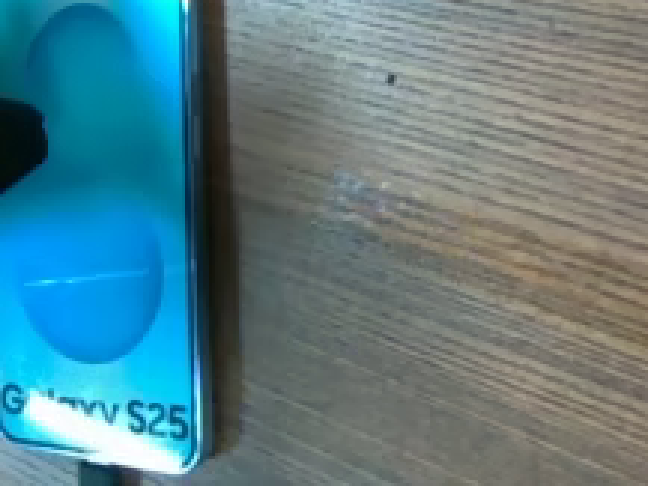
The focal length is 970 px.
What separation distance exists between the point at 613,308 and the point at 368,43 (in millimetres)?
78

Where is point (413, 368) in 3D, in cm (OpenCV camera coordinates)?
(2.0, 2.8, 22.5)

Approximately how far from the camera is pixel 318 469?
0.238 m

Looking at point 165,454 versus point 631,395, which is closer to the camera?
point 631,395

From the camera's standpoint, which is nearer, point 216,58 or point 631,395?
point 631,395

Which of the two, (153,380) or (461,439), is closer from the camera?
(461,439)

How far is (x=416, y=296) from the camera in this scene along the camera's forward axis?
0.731ft

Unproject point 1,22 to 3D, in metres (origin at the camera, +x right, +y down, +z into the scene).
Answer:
(-0.088, -0.060, 0.255)

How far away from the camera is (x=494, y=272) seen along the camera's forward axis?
0.215 m

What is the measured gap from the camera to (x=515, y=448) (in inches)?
8.55

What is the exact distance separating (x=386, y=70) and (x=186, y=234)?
6.3 cm

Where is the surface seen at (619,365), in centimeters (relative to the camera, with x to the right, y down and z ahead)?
(6.0, 2.4, 20.6)

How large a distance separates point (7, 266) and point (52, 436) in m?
0.047

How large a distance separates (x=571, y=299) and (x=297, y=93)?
7.8cm

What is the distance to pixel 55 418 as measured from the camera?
25.8 cm

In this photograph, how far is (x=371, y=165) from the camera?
22.4cm

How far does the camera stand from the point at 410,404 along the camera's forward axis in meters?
0.226

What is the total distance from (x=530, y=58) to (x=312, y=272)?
71 millimetres

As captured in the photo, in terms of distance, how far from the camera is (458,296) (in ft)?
0.718

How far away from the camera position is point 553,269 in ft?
0.686

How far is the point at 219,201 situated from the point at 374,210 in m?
0.041
